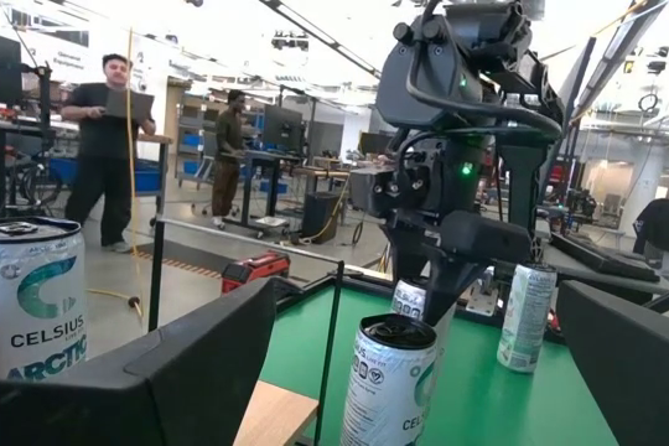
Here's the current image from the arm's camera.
(1) How much does the wrist need to advance for the fingertips to be even with the silver can at x=387, y=400? Use inches.
Solution: Around 4.2in
(2) From the wrist cam's point of view, where is the silver can at x=387, y=400 relative to the gripper's aim, horizontally and vertically? Use inches.
Solution: 0.3in to the left, 5.4in down
